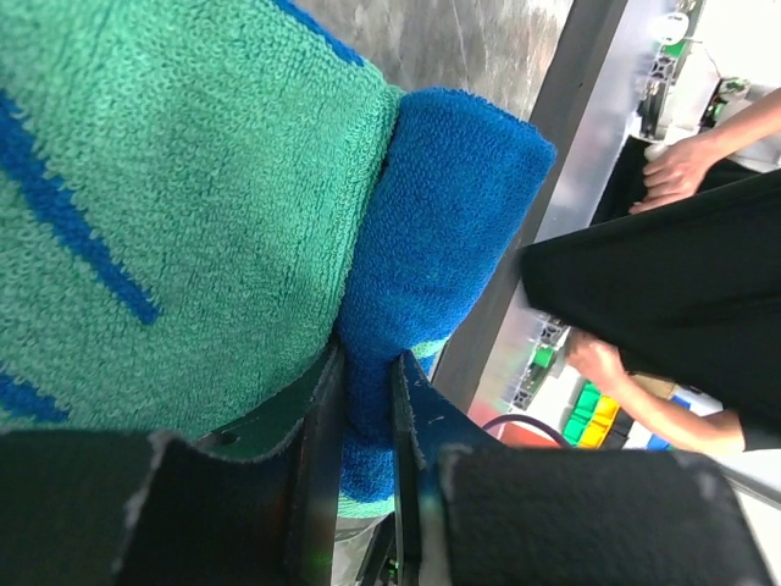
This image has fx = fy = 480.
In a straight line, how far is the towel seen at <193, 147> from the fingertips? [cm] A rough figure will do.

8

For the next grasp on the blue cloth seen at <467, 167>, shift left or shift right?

right

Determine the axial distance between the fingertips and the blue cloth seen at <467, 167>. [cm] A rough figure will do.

2

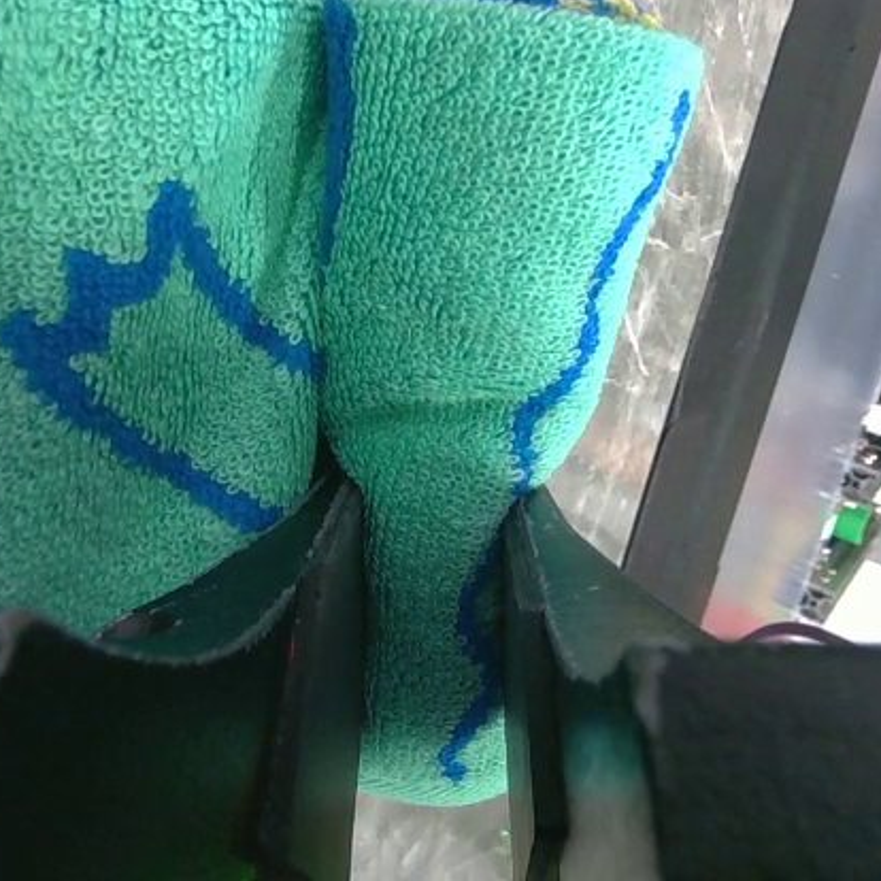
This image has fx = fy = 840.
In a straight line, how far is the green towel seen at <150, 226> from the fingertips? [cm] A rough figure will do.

7

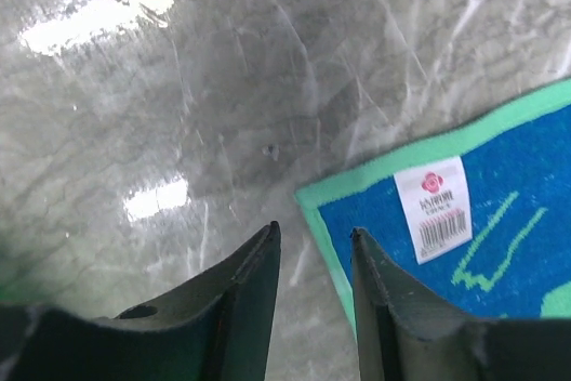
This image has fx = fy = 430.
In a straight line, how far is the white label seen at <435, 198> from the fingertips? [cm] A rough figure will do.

7

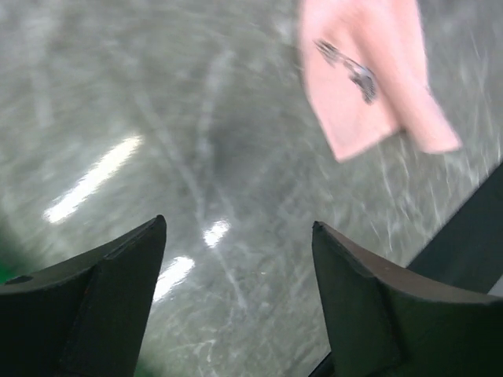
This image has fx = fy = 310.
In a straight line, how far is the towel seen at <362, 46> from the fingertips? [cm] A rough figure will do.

26

